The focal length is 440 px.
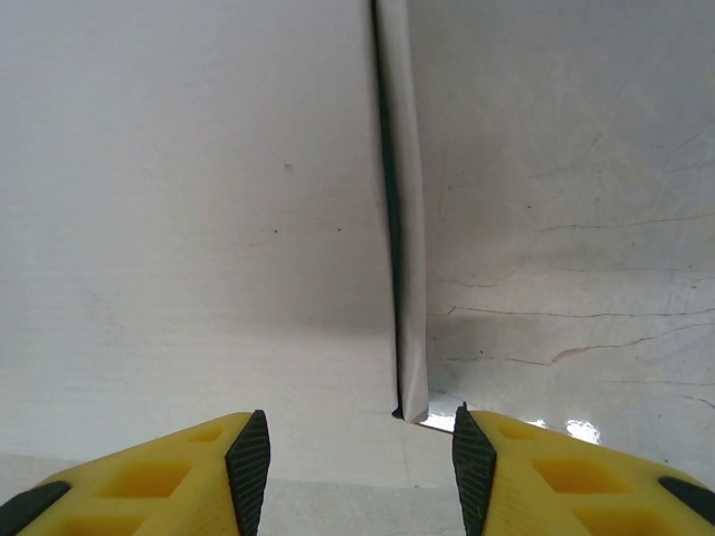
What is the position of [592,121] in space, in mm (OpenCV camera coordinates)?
(67, -41, 121)

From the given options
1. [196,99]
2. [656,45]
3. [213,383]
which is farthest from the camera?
[213,383]

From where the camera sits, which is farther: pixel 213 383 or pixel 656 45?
pixel 213 383

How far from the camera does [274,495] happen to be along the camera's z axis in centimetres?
17.0

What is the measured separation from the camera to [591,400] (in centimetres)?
13.6

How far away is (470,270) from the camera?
136mm

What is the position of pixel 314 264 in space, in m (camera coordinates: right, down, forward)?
(-0.013, -0.002, 0.147)

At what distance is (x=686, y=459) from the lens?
132 mm

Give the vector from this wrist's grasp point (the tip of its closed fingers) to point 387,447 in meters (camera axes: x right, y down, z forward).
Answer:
(0.011, 0.028, 0.062)

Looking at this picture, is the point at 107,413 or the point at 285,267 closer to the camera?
the point at 285,267

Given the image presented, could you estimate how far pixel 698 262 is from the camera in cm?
12.2

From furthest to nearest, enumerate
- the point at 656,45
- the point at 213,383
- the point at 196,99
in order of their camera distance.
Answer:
the point at 213,383
the point at 196,99
the point at 656,45

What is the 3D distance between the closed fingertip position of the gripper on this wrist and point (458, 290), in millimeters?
62

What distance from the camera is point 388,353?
0.484 feet

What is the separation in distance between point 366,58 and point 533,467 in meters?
0.116

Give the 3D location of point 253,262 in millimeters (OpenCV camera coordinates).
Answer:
(-34, -2, 152)

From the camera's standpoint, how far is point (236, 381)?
0.163 meters

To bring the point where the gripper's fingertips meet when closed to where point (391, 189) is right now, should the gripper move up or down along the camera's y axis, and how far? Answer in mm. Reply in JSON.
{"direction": "up", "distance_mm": 60}

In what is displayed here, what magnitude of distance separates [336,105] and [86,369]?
14.5cm

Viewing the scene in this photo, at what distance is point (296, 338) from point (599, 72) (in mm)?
122

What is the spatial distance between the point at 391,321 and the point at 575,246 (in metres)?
0.060

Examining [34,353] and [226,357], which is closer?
[226,357]

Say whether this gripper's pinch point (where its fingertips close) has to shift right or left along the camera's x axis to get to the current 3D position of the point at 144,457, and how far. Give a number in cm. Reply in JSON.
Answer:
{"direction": "left", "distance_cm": 3.5}

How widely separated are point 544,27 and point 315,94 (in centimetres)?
6.7

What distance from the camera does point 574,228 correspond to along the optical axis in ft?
0.417

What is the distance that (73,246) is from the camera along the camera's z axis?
168mm

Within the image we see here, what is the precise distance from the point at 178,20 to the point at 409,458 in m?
0.166
